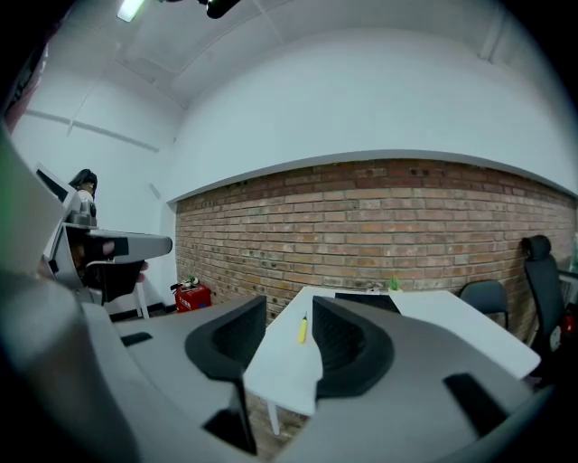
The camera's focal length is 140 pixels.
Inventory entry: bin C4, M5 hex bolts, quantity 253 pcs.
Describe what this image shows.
A wide-angle wrist view past a gripper with black fingers shows a white table with a few items on it, chairs, and a room with brick and white walls.
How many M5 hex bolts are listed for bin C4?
Bin C4 lists 253 pcs of M5 hex bolts.
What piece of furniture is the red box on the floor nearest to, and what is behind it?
The red box sits near the white table, with the brick wall behind it.
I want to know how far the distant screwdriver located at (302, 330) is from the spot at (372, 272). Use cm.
46.0
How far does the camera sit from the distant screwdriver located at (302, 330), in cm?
35.5
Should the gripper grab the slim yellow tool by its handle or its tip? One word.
Handle
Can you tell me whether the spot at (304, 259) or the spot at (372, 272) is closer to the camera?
spot at (372, 272)
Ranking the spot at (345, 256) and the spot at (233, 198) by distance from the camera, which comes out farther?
spot at (233, 198)
